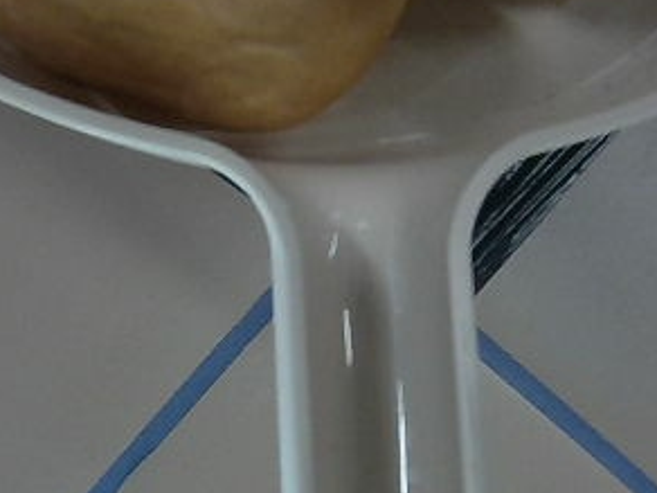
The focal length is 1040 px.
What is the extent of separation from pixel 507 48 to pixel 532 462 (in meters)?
0.28

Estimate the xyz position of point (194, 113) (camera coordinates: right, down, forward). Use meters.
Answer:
(-0.026, -0.025, 0.203)

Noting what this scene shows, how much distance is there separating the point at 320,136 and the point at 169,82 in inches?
1.29

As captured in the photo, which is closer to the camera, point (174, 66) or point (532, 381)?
point (174, 66)

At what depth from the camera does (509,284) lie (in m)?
0.43

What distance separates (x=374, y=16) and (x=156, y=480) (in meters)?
0.30

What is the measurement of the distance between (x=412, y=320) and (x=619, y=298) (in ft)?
1.01

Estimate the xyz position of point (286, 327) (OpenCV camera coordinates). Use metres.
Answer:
(-0.006, 0.012, 0.151)

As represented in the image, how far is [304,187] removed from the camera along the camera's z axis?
0.508 ft

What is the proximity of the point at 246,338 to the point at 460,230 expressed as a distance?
296 mm

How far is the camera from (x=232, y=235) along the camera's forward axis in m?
0.43

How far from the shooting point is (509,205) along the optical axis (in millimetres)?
425

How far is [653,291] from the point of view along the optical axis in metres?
0.44

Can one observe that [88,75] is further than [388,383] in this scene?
Yes

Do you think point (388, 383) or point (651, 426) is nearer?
point (388, 383)

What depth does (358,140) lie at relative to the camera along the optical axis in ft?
0.70

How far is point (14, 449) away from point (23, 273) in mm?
82

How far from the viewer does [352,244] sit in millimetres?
153

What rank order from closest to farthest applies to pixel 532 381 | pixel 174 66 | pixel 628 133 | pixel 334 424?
pixel 334 424
pixel 174 66
pixel 628 133
pixel 532 381

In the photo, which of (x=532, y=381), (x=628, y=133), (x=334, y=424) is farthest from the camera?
(x=532, y=381)

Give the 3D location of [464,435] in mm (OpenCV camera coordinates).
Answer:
(19, 26, 145)

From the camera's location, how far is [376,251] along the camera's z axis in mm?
152

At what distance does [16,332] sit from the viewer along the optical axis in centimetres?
43.7
